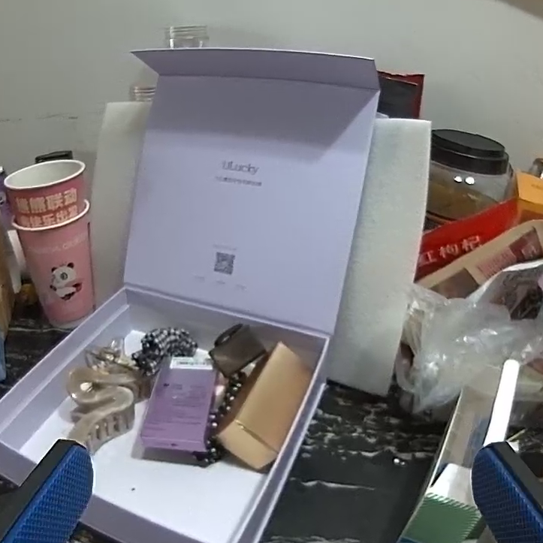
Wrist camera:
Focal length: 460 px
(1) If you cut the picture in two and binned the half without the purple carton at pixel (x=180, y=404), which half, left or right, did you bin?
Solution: right
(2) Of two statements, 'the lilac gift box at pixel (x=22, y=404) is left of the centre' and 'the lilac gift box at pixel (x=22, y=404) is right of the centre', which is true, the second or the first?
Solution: the first
